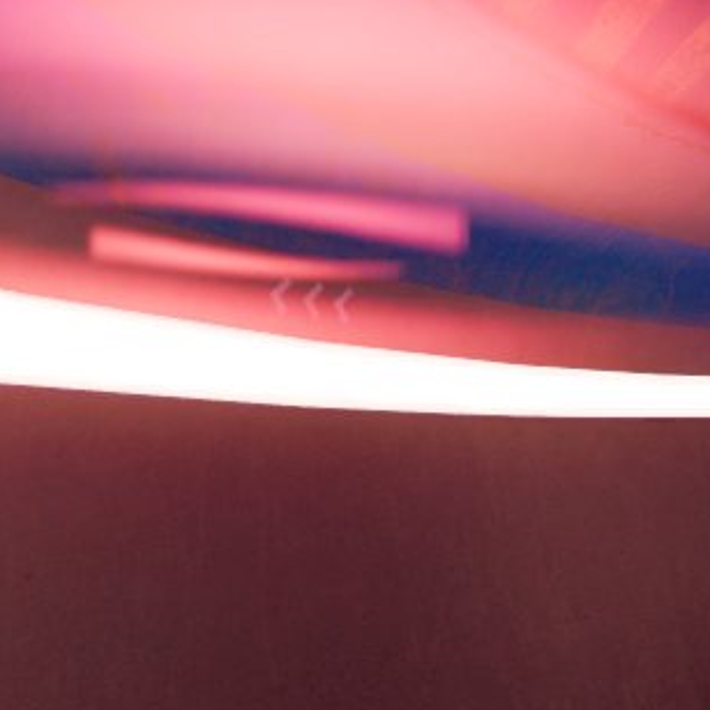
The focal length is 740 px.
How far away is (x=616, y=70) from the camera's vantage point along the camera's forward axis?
962cm

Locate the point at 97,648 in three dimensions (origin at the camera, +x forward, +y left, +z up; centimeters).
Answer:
(629, 215, -237)

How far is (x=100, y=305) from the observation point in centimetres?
668

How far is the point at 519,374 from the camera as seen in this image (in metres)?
12.6

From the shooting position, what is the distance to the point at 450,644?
977 centimetres

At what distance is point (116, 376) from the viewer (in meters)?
7.31

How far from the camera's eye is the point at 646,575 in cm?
1295

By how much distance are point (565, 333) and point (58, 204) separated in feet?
28.6

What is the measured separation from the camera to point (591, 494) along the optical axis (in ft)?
41.4

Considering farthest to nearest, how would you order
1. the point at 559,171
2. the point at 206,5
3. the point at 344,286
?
the point at 559,171 > the point at 344,286 > the point at 206,5

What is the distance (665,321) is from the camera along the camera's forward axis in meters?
14.1

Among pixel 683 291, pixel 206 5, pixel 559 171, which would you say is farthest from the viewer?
pixel 683 291

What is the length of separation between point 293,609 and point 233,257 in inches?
145

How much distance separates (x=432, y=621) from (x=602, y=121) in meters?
6.54

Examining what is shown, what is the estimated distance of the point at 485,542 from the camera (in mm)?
10709

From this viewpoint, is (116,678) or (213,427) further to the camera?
(213,427)

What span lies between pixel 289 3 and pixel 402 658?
7193 millimetres

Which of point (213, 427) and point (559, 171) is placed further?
point (559, 171)

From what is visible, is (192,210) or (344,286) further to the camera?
(344,286)

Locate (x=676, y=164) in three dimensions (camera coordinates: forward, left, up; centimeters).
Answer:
(1115, -459, 284)

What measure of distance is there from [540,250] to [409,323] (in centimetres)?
280

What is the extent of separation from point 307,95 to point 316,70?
11.9 inches

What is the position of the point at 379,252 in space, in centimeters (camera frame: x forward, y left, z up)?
(928, -26, 133)
